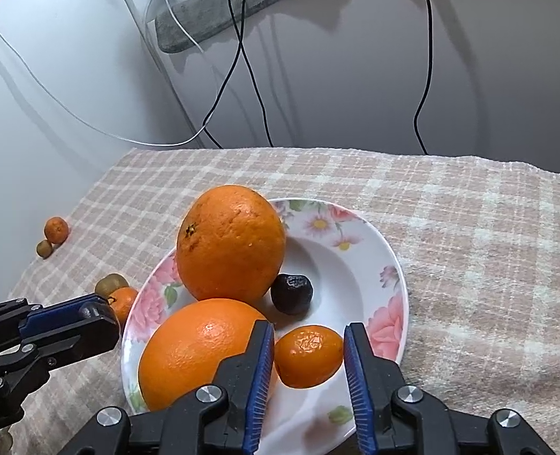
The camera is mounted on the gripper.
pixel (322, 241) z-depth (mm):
212
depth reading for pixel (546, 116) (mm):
287
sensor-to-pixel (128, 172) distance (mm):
475
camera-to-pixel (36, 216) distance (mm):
430
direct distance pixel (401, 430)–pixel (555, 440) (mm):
119
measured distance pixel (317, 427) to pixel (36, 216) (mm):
523
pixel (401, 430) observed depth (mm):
66
